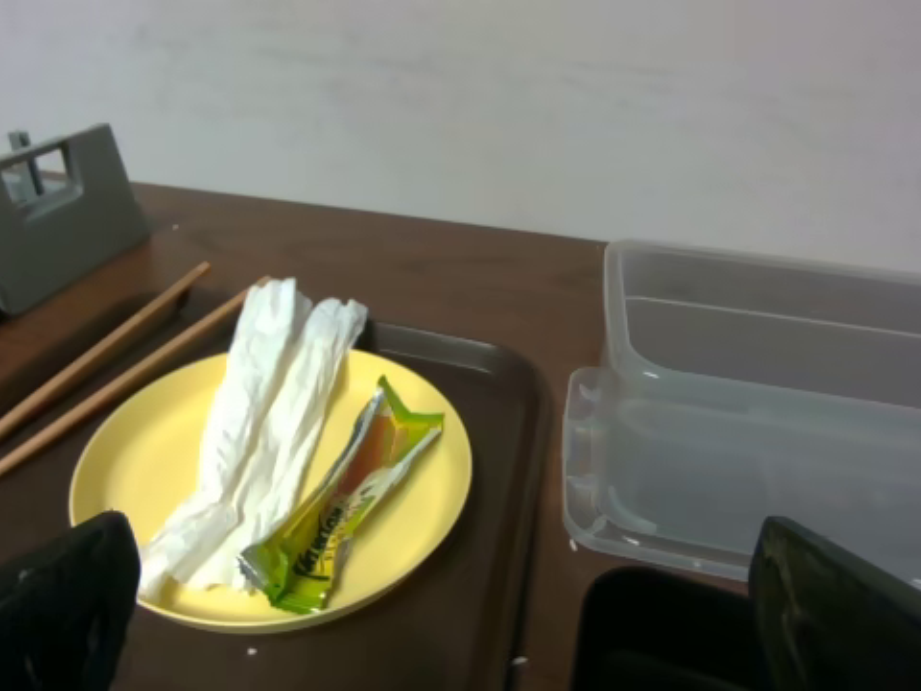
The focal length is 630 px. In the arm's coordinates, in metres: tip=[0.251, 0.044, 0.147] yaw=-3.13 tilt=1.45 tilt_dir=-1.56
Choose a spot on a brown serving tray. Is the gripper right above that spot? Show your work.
Brown serving tray: pixel (426, 640)
Spot straight below the gripper: below the image
Gap right in the image ≈ -0.001 m
Gap up in the image ≈ 0.086 m
Image right, in the arm's axes = (cos(yaw), sin(yaw)) = (cos(-3.13), sin(-3.13)) = (-1.000, -0.012)
Image up, in the arm's axes = (-sin(yaw), cos(yaw)) = (0.012, -1.000)
Move = gap right · image right + gap up · image up = -0.001 · (-1.000, -0.012) + 0.086 · (0.012, -1.000) = (0.002, -0.086) m
Target = tip + move = (0.251, 0.044) + (0.002, -0.086) = (0.253, -0.042) m
Distance to move = √(0.002² + (-0.086)²) = 0.086 m
Lined up (within 0.02 m)? 0.086 ≥ 0.02, so no
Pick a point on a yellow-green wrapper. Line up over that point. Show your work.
Yellow-green wrapper: pixel (290, 563)
Spot straight below the gripper: below the image
Gap right in the image ≈ -0.057 m
Gap up in the image ≈ 0.106 m
Image right, in the arm's axes = (cos(yaw), sin(yaw)) = (cos(-3.13), sin(-3.13)) = (-1.000, -0.012)
Image up, in the arm's axes = (-sin(yaw), cos(yaw)) = (0.012, -1.000)
Move = gap right · image right + gap up · image up = -0.057 · (-1.000, -0.012) + 0.106 · (0.012, -1.000) = (0.058, -0.105) m
Target = tip + move = (0.251, 0.044) + (0.058, -0.105) = (0.309, -0.061) m
Distance to move = √(0.058² + (-0.105)²) = 0.120 m
Already lined up (within 0.02 m)? 0.120 ≥ 0.02, so no
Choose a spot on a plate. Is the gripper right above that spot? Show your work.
Plate: pixel (137, 471)
Spot straight below the gripper: below the image
Gap right in the image ≈ -0.144 m
Gap up in the image ≈ 0.163 m
Image right, in the arm's axes = (cos(yaw), sin(yaw)) = (cos(-3.13), sin(-3.13)) = (-1.000, -0.012)
Image up, in the arm's axes = (-sin(yaw), cos(yaw)) = (0.012, -1.000)
Move = gap right · image right + gap up · image up = -0.144 · (-1.000, -0.012) + 0.163 · (0.012, -1.000) = (0.146, -0.161) m
Target = tip + move = (0.251, 0.044) + (0.146, -0.161) = (0.397, -0.117) m
Distance to move = √(0.146² + (-0.161)²) = 0.217 m
Lined up (within 0.02 m)? 0.217 ≥ 0.02, so no
